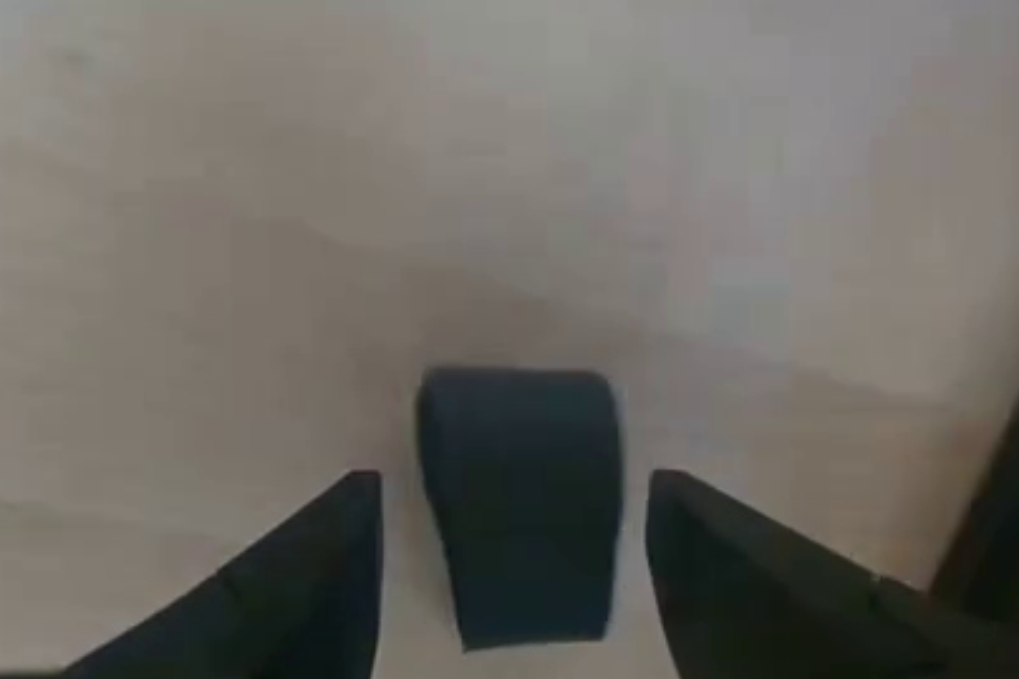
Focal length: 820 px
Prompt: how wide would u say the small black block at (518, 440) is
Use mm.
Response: 27 millimetres

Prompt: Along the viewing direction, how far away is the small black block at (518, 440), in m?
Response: 0.115 metres

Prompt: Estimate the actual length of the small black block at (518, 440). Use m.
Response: 0.042 metres

